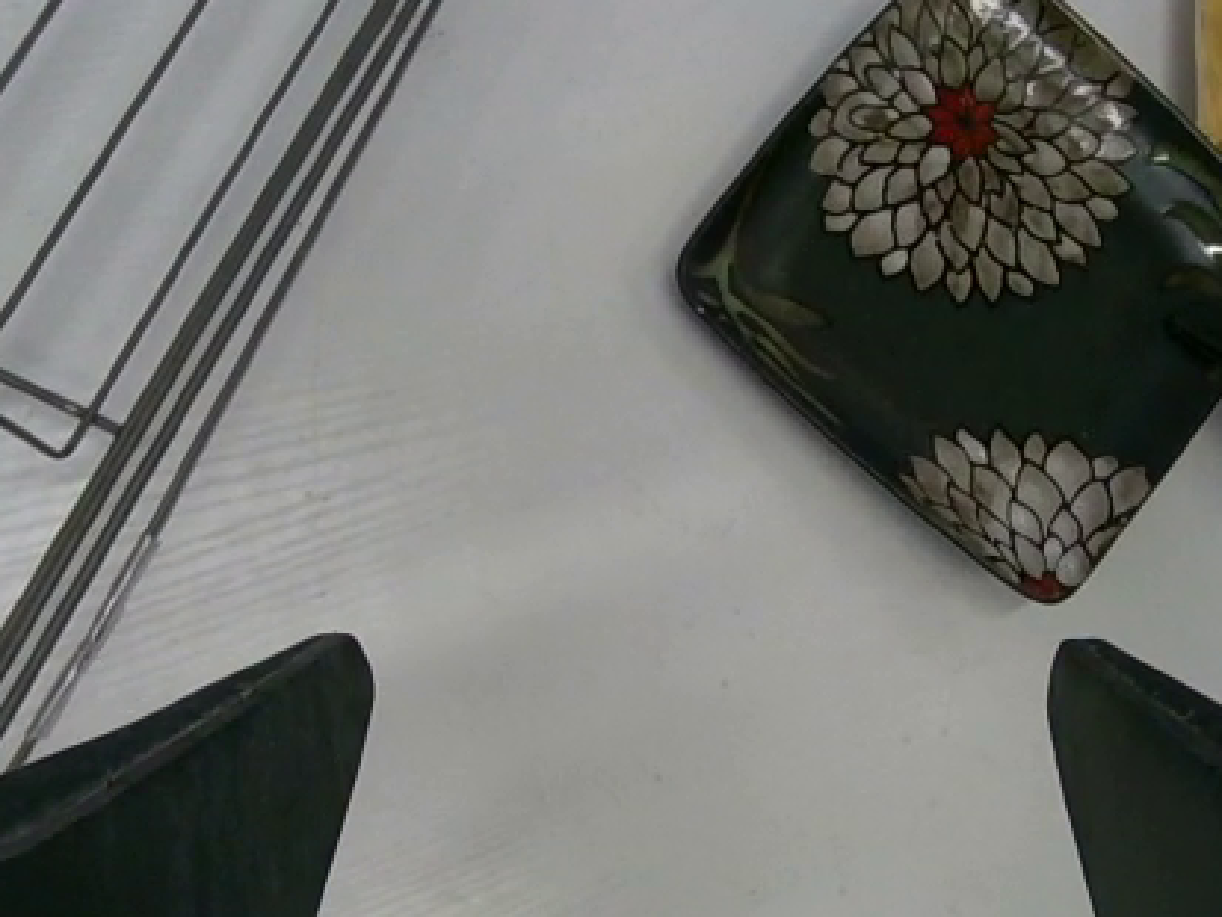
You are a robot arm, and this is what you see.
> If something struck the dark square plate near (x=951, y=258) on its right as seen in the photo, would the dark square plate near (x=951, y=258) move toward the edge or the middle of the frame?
The middle.
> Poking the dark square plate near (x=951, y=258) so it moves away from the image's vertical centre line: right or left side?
Left.
